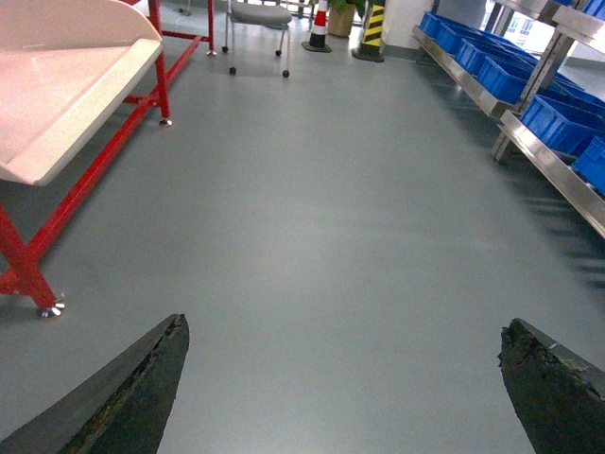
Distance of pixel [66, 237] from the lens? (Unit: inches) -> approx. 59.2 in
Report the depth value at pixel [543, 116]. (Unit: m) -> approx. 1.997 m
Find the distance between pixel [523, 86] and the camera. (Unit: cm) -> approx. 237.5 cm
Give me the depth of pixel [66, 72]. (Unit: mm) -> approx. 314 mm
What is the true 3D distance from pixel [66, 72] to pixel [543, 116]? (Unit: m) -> approx. 2.274 m
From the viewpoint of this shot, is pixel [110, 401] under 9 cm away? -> yes
